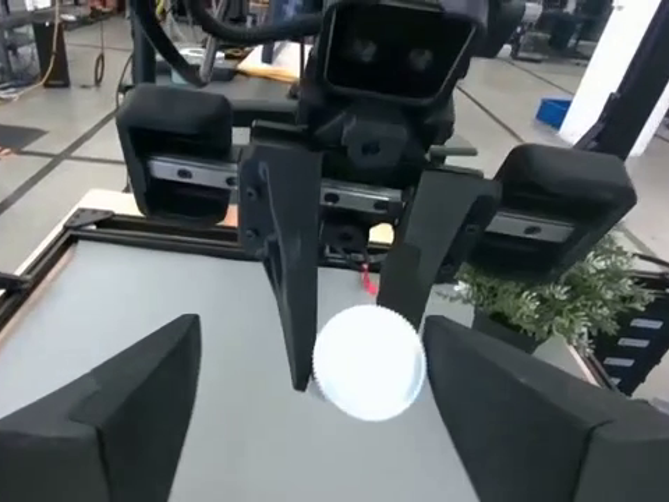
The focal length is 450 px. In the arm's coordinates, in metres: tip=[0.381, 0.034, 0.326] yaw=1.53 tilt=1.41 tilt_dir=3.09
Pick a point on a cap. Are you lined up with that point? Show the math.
Cap: at (365, 364)
Spot straight below the gripper: (314, 334)
Gap right in the picture ≈ 0.011 m
Gap up in the picture ≈ -0.009 m
Picture right, in the arm's axes = (cos(yaw), sin(yaw)) = (cos(1.53), sin(1.53)) = (0.041, 0.999)
Picture up, in the arm's axes = (-sin(yaw), cos(yaw)) = (-0.999, 0.041)
Move = gap right * picture right + gap up * picture up = 0.011 * (0.041, 0.999) + (-0.009) * (-0.999, 0.041) = (0.009, 0.011) m
Target = tip + move = (0.381, 0.034) + (0.009, 0.011) = (0.390, 0.045) m
Length of the move = sqrt(0.009^2 + 0.011^2) = 0.014 m
Lined up (within 0.02 m)? 0.014 < 0.02, so yes
